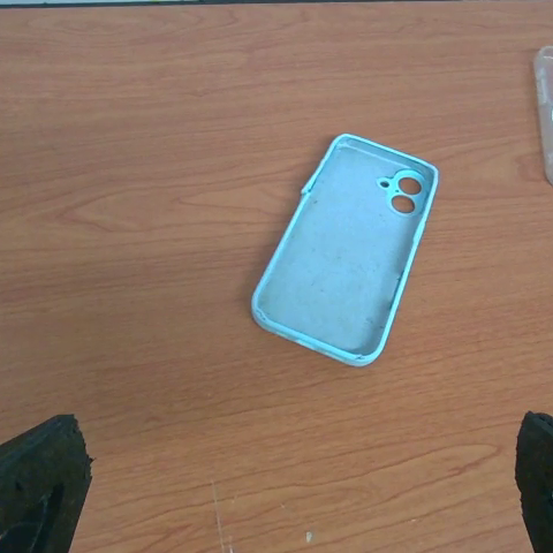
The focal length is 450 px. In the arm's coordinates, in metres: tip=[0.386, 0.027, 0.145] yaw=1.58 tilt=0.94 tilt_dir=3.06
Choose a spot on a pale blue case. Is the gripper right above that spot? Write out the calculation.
Pale blue case: pixel (328, 290)
Spot straight below the gripper: (267, 488)
Offset right in the image ≈ 0.033 m
Offset up in the image ≈ 0.104 m
Image right, in the arm's axes = (cos(yaw), sin(yaw)) = (cos(1.58), sin(1.58)) = (-0.009, 1.000)
Image up, in the arm's axes = (-sin(yaw), cos(yaw)) = (-1.000, -0.009)
Move = offset right × image right + offset up × image up = 0.033 × (-0.009, 1.000) + 0.104 × (-1.000, -0.009) = (-0.104, 0.032) m
Goal = tip + move = (0.386, 0.027) + (-0.104, 0.032) = (0.282, 0.059) m
Distance to move = √((-0.104)² + 0.032²) = 0.109 m
Lined up (within 0.02 m)? 0.109 ≥ 0.02, so no
